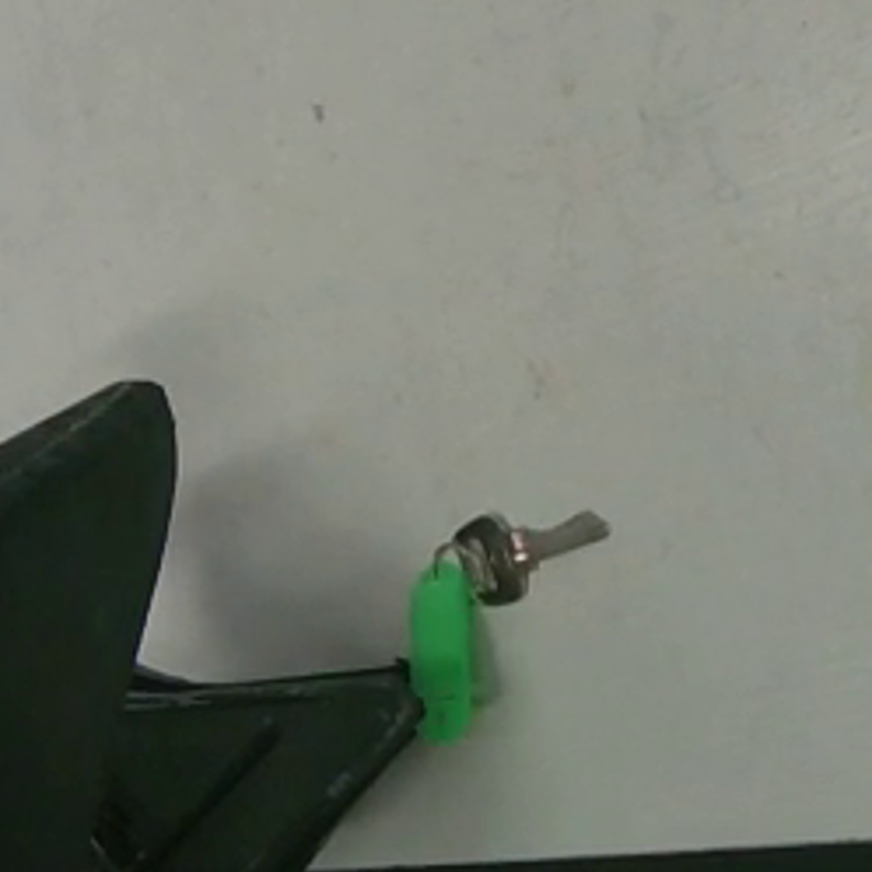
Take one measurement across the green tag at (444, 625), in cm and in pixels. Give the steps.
Physical size ≈ 5.2 cm
Edges: (444, 558), (444, 740)
Apparent size = 740 - 558 = 182 px
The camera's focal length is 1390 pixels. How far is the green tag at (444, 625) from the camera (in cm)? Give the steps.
Distance = focal length × physical size / apparent size = 1390 × 5.2 / 182 = 39.7 cm
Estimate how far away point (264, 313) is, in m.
0.429
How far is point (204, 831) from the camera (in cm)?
34.4
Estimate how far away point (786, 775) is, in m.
0.327
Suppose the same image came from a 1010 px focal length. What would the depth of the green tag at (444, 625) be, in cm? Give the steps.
Distance = focal length × physical size / apparent size = 1010 × 5.2 / 182 = 28.9 cm
